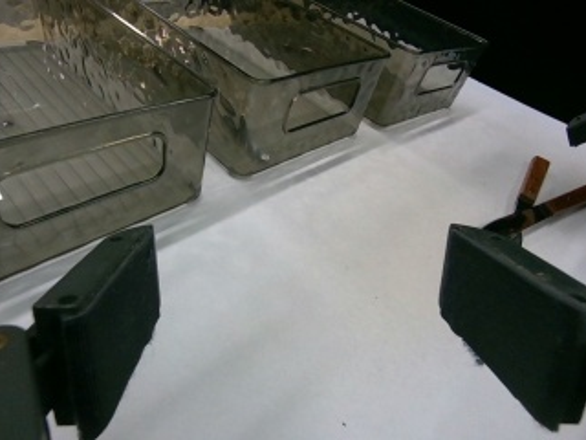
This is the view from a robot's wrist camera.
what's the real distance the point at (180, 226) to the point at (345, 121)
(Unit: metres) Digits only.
0.177

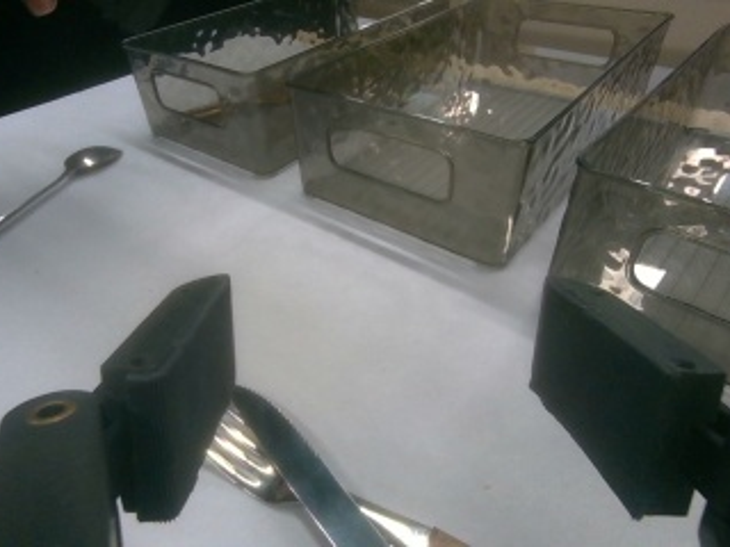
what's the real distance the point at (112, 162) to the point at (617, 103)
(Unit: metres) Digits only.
0.371

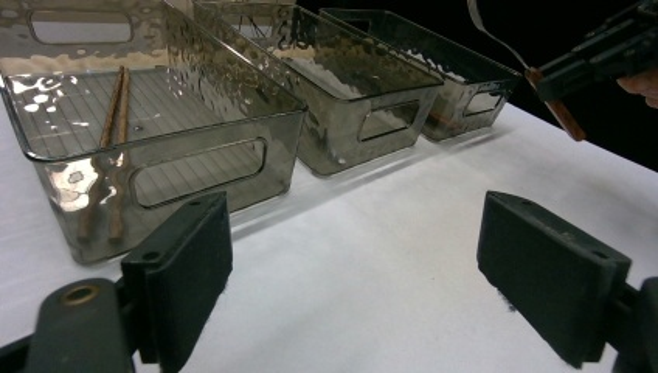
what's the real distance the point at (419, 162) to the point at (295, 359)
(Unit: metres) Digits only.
0.249

